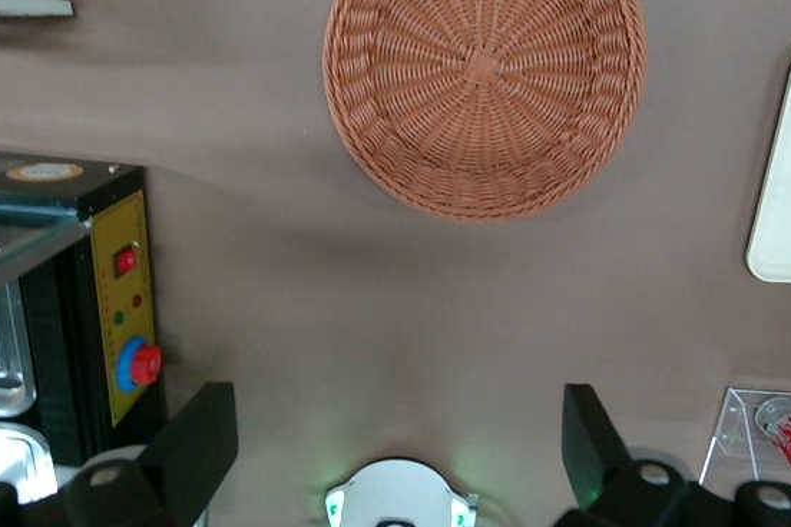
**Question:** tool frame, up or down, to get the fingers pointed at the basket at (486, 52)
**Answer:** up

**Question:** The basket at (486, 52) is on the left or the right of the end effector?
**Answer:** right

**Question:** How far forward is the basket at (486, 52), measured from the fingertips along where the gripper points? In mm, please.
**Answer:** 407

